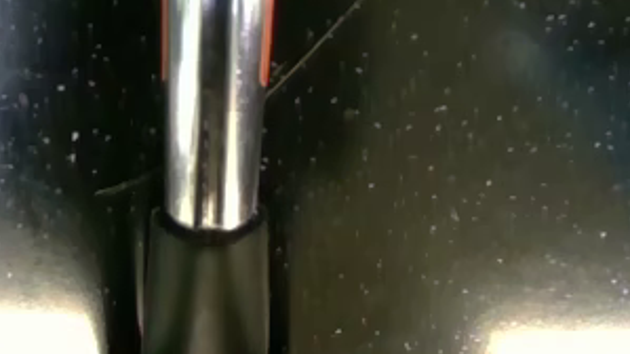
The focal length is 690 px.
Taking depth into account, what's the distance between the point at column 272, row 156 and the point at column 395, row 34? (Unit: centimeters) 1.9
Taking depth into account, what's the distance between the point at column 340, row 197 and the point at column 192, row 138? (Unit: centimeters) 2.2
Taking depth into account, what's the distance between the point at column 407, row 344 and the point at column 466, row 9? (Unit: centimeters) 4.7
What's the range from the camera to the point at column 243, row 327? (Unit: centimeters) 8.1
